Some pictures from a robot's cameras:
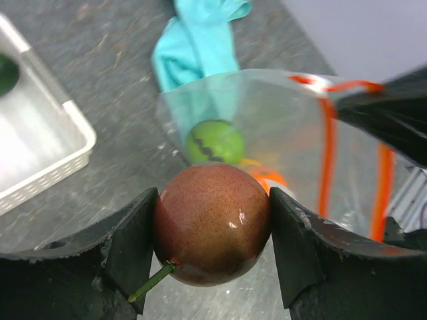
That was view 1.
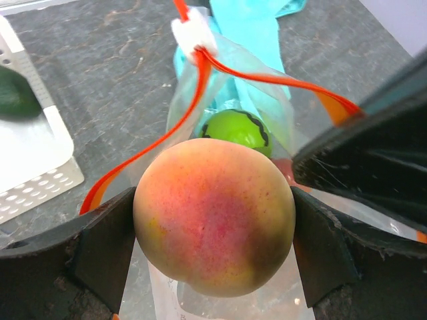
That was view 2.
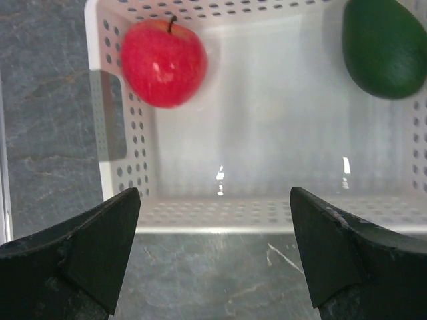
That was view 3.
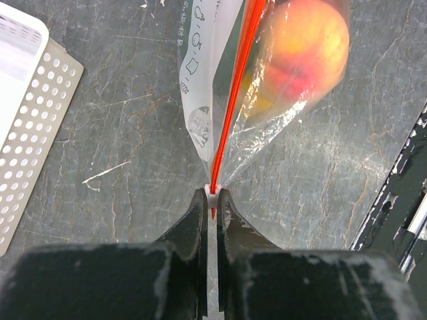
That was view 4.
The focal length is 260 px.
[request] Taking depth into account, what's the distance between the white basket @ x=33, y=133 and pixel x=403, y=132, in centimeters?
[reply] 43.4 cm
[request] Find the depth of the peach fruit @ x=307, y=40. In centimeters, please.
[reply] 18.9 cm
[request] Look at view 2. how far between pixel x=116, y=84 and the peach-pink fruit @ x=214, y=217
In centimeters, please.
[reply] 33.8 cm
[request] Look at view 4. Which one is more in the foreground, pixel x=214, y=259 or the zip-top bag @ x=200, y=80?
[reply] pixel x=214, y=259
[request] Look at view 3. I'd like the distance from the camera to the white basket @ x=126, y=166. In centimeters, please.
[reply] 25.3 cm
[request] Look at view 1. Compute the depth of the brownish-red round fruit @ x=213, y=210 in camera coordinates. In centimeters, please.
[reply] 11.3 cm
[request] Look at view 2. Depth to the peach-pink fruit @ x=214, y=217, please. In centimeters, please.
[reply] 10.2 cm
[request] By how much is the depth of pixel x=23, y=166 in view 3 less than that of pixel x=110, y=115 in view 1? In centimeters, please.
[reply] 6.8 cm
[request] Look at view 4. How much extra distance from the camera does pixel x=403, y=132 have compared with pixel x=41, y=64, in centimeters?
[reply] 5.2 cm
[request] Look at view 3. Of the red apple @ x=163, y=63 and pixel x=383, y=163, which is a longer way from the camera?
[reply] pixel x=383, y=163
